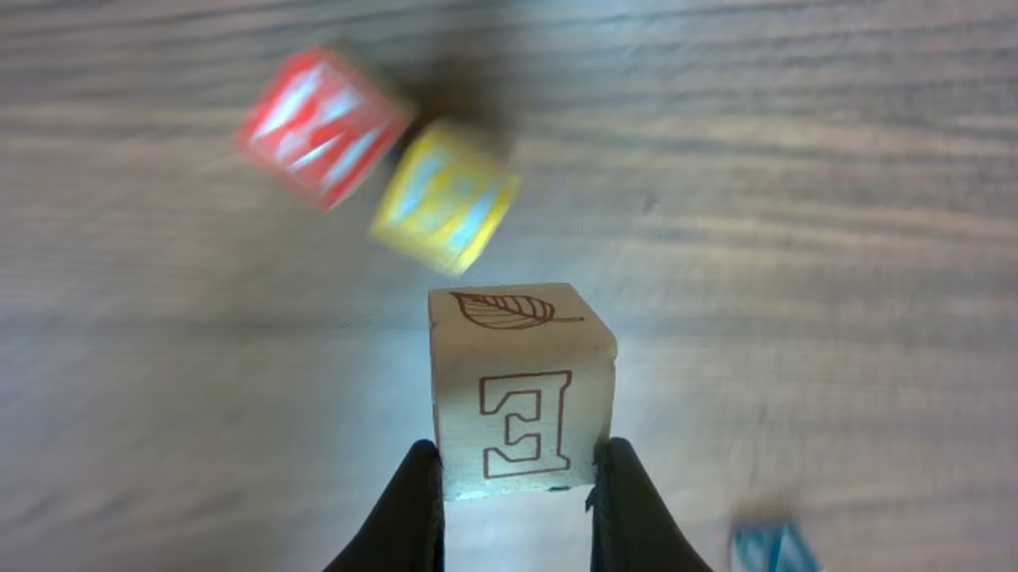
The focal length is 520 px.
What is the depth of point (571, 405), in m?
0.087
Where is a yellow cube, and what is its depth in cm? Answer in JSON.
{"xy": [450, 196], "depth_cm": 13.9}
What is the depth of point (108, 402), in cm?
20.4
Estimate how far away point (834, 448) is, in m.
0.222
